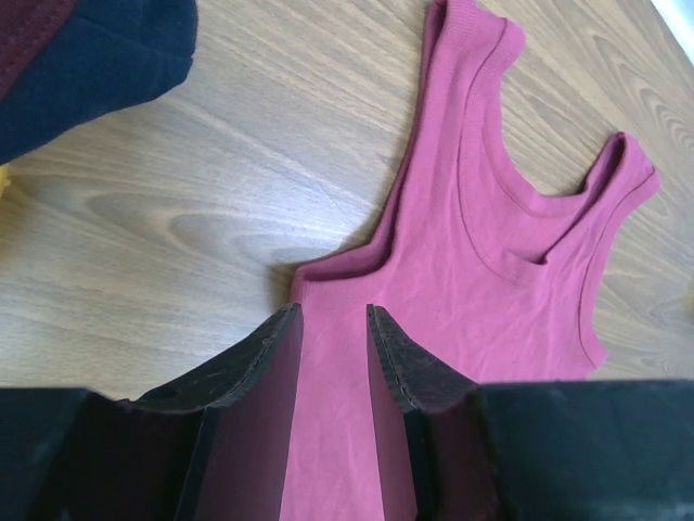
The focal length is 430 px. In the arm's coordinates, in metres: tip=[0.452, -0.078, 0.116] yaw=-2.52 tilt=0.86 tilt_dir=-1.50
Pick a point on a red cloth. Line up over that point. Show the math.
Red cloth: pixel (29, 22)
Where the gripper would land: (246, 267)
Gap right in the picture ~ -0.077 m
Gap up in the picture ~ 0.080 m
Picture right, in the arm's axes = (cos(yaw), sin(yaw)) = (cos(-2.52), sin(-2.52)) = (-0.813, -0.582)
Picture up, in the arm's axes = (-sin(yaw), cos(yaw)) = (0.582, -0.813)
Move = gap right * picture right + gap up * picture up = -0.077 * (-0.813, -0.582) + 0.080 * (0.582, -0.813) = (0.109, -0.020) m
New position = tip + move = (0.452, -0.078) + (0.109, -0.020) = (0.561, -0.098) m
Distance to move = sqrt(0.109**2 + (-0.020)**2) = 0.111 m
Lined up already (within 0.02 m)? 0.111 >= 0.02, so no
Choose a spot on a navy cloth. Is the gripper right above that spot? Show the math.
Navy cloth: pixel (119, 53)
Where the gripper would land: (246, 267)
Gap right in the picture ~ -0.059 m
Gap up in the picture ~ 0.079 m
Picture right, in the arm's axes = (cos(yaw), sin(yaw)) = (cos(-2.52), sin(-2.52)) = (-0.813, -0.582)
Picture up, in the arm's axes = (-sin(yaw), cos(yaw)) = (0.582, -0.813)
Move = gap right * picture right + gap up * picture up = -0.059 * (-0.813, -0.582) + 0.079 * (0.582, -0.813) = (0.094, -0.030) m
New position = tip + move = (0.452, -0.078) + (0.094, -0.030) = (0.546, -0.108) m
Distance to move = sqrt(0.094**2 + (-0.030)**2) = 0.099 m
Lined up (within 0.02 m)? 0.099 >= 0.02, so no
